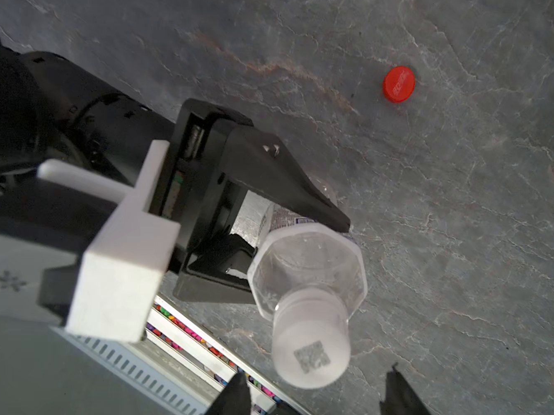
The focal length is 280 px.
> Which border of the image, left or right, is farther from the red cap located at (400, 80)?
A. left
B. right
A
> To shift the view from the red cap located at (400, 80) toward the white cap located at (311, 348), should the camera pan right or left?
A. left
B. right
A
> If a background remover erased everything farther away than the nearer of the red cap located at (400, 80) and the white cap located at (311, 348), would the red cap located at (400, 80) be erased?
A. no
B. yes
B
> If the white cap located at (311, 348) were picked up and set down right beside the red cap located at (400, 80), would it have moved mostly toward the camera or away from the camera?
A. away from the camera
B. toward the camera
A
